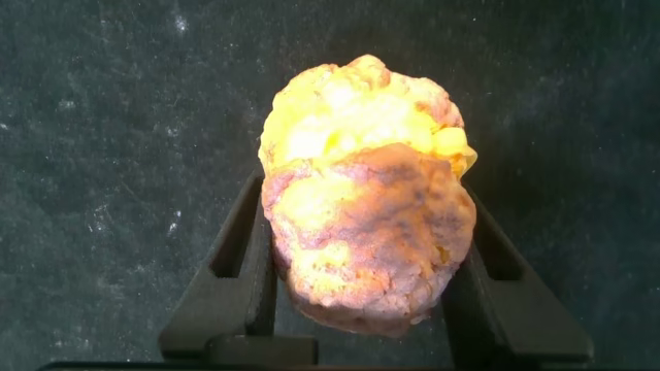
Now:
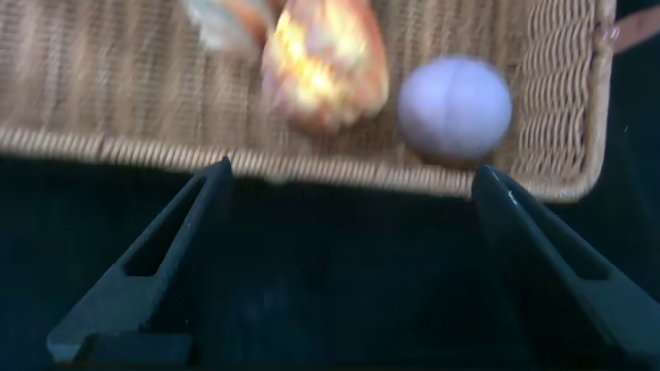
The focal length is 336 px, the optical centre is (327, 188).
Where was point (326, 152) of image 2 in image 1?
out of view
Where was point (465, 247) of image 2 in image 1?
out of view
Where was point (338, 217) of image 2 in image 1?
out of view
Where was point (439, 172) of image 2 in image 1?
out of view
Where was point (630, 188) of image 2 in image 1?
out of view
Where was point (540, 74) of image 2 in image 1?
out of view
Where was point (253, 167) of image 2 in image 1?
out of view
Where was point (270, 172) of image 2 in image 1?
out of view
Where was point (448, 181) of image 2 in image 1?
out of view
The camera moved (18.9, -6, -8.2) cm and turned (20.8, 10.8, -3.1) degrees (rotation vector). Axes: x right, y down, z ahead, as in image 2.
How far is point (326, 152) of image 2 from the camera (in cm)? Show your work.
In image 1: out of view, so can't triangulate
Estimated depth ≈ 23.2 cm
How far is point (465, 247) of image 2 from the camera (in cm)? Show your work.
In image 1: out of view, so can't triangulate
Estimated depth ≈ 25.3 cm
